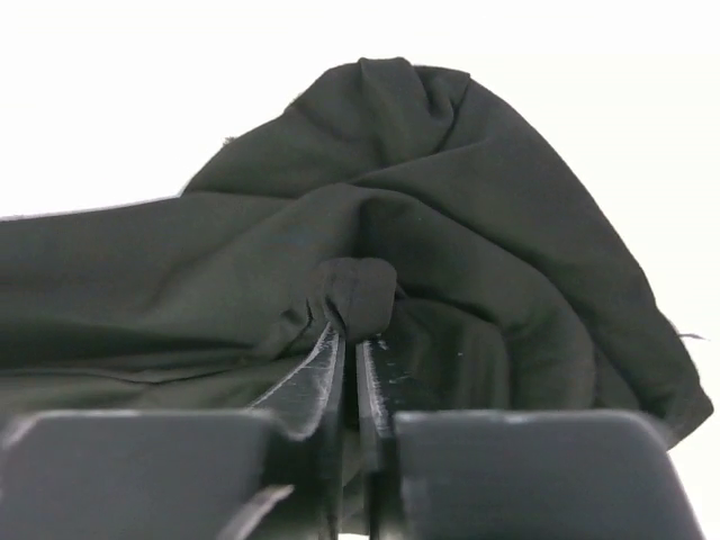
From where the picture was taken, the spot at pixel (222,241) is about 182 millimetres away.
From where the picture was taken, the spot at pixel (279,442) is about 41 millimetres away.
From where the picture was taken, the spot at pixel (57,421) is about 34 millimetres away.
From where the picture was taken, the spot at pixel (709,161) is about 168 millimetres away.
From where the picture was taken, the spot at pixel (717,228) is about 171 millimetres away.
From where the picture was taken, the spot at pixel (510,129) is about 166 millimetres away.
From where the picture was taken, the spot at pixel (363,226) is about 169 millimetres away.
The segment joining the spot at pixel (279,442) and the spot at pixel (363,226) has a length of 133 millimetres.
